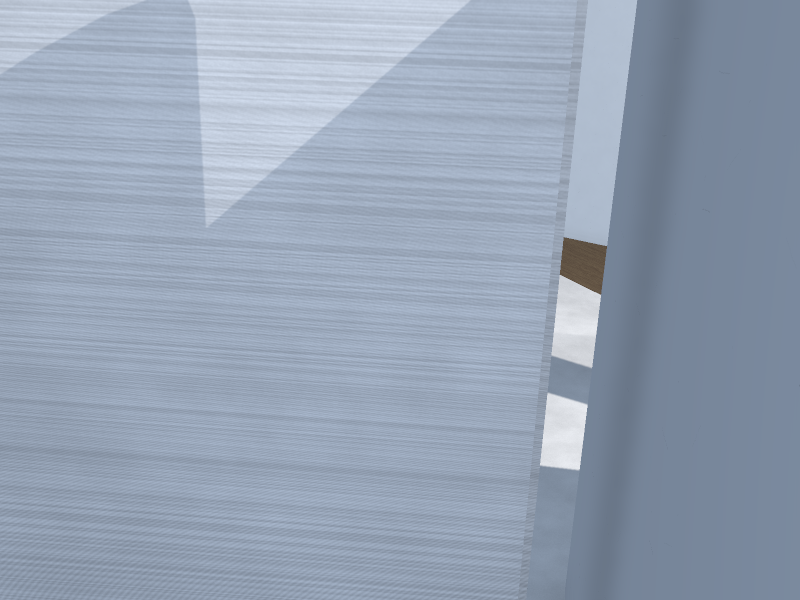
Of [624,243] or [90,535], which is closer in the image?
[90,535]

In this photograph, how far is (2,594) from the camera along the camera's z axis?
327mm

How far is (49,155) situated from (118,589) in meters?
0.160

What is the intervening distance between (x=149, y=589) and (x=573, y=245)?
147.90 inches

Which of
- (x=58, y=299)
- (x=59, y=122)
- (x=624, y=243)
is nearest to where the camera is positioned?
(x=59, y=122)

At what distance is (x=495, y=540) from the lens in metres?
0.302

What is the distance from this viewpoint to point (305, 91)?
0.825 ft

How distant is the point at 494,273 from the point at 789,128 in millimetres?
139

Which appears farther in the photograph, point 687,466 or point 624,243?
point 624,243

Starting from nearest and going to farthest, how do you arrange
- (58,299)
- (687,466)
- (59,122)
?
(687,466) < (59,122) < (58,299)

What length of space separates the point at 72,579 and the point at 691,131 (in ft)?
0.856

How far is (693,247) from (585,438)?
0.305 metres

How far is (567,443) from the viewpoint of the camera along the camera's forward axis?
714 millimetres

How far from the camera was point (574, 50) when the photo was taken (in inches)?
9.72

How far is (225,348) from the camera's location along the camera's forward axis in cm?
28.3

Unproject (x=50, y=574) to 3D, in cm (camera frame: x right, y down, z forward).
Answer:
(-12.8, 10.0, 32.1)

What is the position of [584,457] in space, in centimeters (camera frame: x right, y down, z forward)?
(10.2, 8.7, 48.8)

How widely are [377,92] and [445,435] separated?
4.42 inches

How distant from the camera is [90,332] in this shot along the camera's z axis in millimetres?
284

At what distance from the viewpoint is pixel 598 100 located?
3794mm

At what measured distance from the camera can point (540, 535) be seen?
1.965ft

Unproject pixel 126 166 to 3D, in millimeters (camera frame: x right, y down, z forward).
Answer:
(-82, -40, 263)
